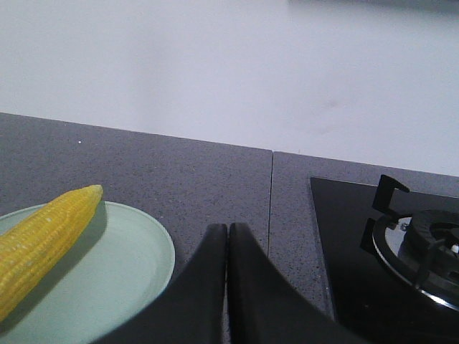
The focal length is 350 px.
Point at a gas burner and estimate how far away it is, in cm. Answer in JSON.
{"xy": [417, 243], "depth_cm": 38.1}
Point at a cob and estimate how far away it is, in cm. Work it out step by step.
Location: (34, 245)
Endpoints: (18, 224), (57, 260)
Size in the image = sqrt((57 - 18)^2 + (260 - 224)^2) = 53 px
Physical size ≈ 4.5 cm
Depth = focal length * physical size / size in the image = 350 * 4.5 / 53 = 29.7 cm
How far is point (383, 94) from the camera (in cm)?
58.9
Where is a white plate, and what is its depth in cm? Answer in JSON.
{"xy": [118, 266], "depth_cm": 33.1}
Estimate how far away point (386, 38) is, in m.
0.552
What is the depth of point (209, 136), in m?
0.655
